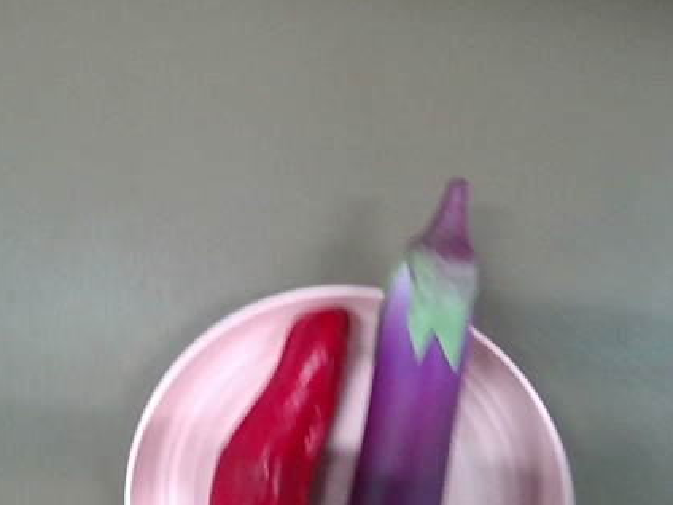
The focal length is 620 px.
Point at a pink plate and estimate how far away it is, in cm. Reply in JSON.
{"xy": [509, 504], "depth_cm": 28.5}
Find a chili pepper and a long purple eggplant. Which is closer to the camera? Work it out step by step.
Chili pepper: pixel (264, 470), depth: about 26.3 cm
Long purple eggplant: pixel (424, 336), depth: about 22.8 cm
Depths: 22.8 < 26.3
Closer to the camera: long purple eggplant
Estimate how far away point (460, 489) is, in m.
0.291
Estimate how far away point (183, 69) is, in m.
0.306
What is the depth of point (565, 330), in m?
0.293
